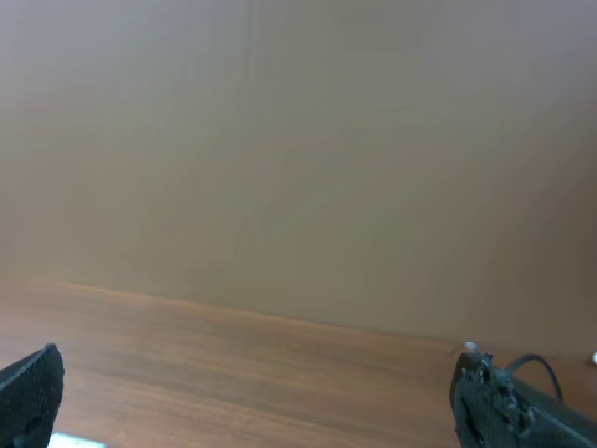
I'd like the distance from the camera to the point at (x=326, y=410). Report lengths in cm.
46.0 cm
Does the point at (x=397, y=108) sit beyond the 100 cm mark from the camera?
no
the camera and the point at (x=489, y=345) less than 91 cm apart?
yes
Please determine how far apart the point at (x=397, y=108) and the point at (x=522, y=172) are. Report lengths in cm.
18.8 cm
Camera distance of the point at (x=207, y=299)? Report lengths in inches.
27.6 in
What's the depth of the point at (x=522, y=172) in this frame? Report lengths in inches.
22.6 in
